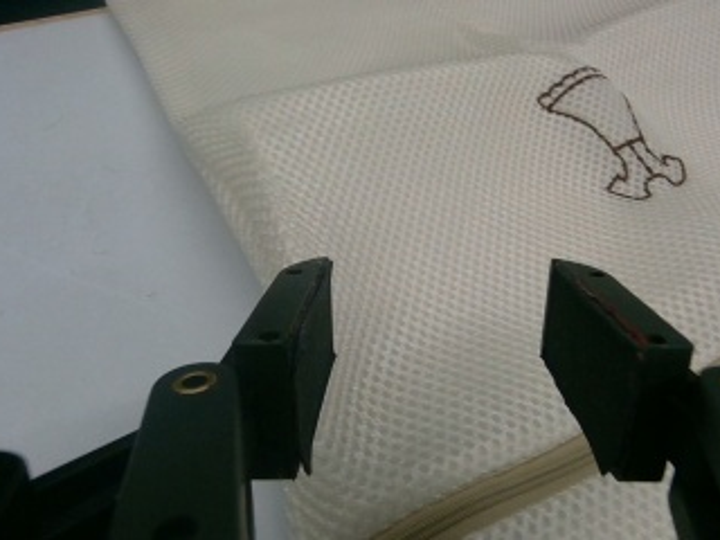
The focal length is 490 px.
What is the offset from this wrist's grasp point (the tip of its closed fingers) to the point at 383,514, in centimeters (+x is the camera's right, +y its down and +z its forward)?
(-1.2, 5.3, 0.7)

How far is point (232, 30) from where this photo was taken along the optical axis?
288 millimetres

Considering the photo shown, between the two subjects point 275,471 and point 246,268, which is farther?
point 246,268

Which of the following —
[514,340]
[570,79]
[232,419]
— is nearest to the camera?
[232,419]

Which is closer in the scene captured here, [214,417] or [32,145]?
[214,417]

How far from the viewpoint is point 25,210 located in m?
0.22

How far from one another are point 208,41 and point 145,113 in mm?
61

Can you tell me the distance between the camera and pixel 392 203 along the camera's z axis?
0.647ft

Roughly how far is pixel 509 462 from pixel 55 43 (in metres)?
0.32

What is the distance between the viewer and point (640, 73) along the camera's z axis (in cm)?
24.9

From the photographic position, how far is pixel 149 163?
23.4 cm

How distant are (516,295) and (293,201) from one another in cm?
9.2

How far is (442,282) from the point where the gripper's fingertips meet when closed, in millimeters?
69

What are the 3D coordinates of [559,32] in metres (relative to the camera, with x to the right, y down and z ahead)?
(0.121, -0.144, 0.287)

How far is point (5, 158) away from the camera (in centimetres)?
23.8

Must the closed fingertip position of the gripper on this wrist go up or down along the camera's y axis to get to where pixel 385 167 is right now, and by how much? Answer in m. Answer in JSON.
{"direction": "up", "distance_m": 0.050}

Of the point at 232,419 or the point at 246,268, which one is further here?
the point at 246,268

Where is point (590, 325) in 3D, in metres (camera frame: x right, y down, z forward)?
(0.040, 0.010, 0.081)

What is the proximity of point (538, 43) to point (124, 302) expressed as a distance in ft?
0.84

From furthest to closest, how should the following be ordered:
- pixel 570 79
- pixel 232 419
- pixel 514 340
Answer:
pixel 570 79 > pixel 514 340 > pixel 232 419

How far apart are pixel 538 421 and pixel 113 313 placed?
0.15 metres

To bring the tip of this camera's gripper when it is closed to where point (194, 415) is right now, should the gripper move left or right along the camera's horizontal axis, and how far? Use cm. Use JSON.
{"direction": "left", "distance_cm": 3.8}

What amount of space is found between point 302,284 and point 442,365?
0.281 ft

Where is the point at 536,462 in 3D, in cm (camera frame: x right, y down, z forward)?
(4.8, 5.2, 12.9)

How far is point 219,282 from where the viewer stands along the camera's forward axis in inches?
7.71

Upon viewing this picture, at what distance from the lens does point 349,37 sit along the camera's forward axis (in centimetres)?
28.5

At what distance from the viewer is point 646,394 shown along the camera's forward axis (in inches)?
2.71
